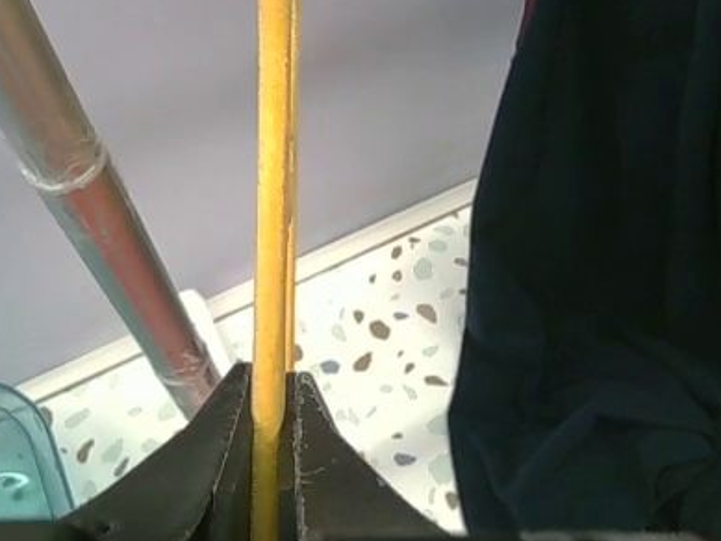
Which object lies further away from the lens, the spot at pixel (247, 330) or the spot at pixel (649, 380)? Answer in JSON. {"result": "spot at pixel (247, 330)"}
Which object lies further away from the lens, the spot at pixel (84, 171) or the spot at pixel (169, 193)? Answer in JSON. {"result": "spot at pixel (169, 193)"}
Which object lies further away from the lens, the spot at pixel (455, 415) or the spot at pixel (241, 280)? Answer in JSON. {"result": "spot at pixel (241, 280)"}
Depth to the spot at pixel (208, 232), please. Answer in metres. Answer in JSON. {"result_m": 0.564}
